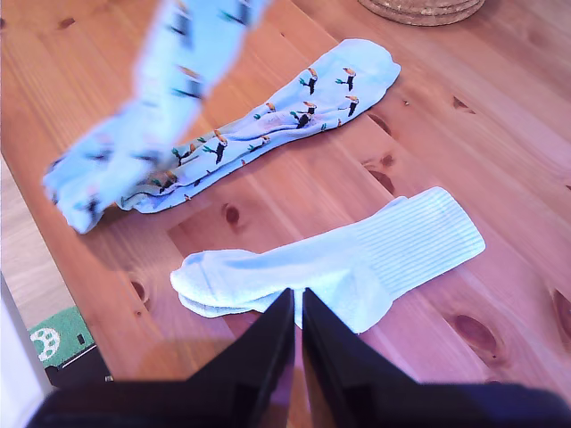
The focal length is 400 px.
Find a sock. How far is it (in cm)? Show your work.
Location: (361, 265)
Opposite edges: (201, 314), (481, 237)
Apparent size = √((481 − 201)² + (314 − 237)²) = 290 px
True size ≈ 22.7 cm
Distance from the camera = focal length × true size ÷ apparent size = 400 × 22.7 ÷ 290 = 31.3 cm
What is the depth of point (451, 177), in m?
0.383
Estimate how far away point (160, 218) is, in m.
0.354
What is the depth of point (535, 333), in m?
0.313
